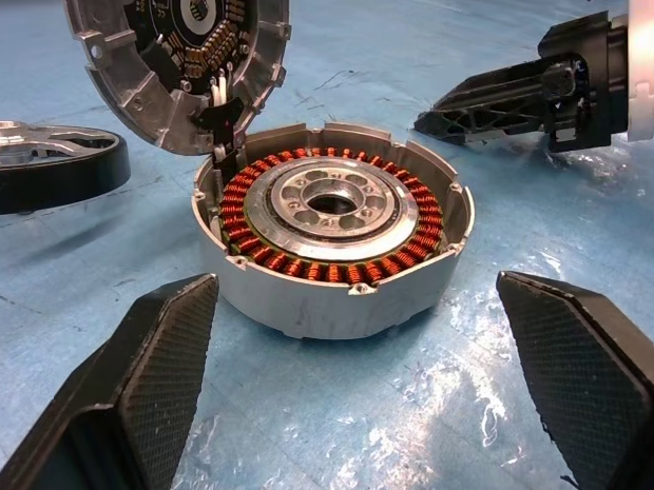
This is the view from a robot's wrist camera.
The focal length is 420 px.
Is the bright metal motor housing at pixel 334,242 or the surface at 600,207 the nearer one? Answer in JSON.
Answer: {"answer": "bright metal motor housing at pixel 334,242"}
